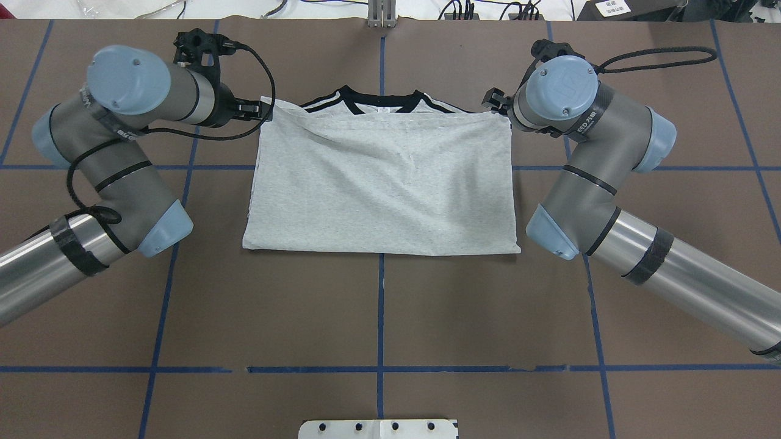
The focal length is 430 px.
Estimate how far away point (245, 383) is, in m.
0.744
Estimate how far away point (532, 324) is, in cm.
79.0
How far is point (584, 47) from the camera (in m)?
1.018
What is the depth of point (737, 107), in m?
0.971
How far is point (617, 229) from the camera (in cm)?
53.5
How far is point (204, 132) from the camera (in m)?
0.929
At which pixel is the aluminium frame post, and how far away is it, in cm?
(381, 13), 99.1 cm
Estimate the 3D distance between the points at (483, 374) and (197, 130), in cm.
76.9
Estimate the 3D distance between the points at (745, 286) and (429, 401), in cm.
48.4
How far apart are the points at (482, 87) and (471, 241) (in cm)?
38.1
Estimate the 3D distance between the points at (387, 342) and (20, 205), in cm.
78.3
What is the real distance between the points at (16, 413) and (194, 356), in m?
0.295
